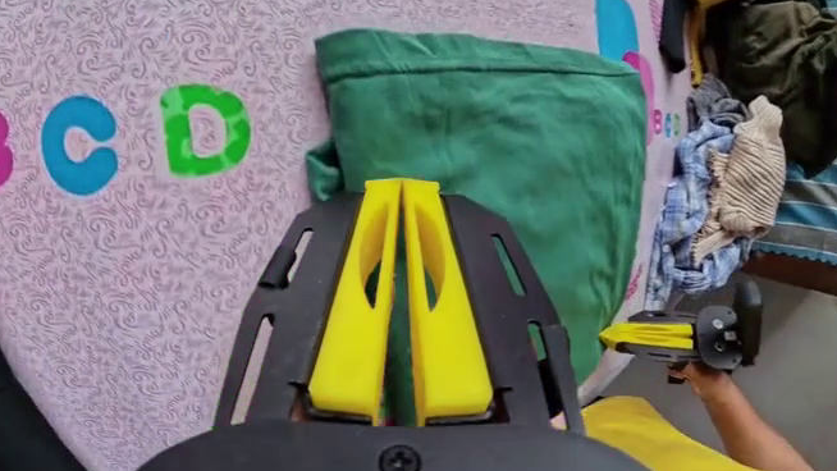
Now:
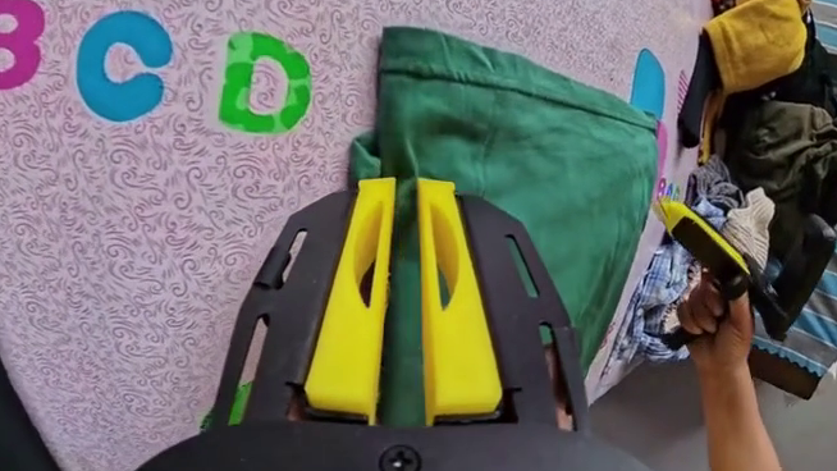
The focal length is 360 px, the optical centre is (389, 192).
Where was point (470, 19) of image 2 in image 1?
[395, 8]
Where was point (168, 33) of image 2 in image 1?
[108, 108]
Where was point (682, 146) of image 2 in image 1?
[670, 72]
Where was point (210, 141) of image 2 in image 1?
[168, 193]
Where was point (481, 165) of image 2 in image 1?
[445, 151]
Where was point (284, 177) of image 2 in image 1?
[246, 207]
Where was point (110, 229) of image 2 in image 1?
[107, 289]
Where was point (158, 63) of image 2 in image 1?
[106, 136]
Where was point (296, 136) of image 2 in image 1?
[246, 167]
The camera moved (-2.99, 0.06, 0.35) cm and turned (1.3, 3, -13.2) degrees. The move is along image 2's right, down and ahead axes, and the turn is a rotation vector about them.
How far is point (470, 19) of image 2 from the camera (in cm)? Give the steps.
Match in image 1: (395, 8)
Lens distortion: too large to triangulate
Depth by eye ≈ 19.0 cm
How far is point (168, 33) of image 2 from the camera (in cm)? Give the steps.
Match in image 1: (108, 108)
Lens distortion: too large to triangulate
Depth by eye ≈ 11.4 cm
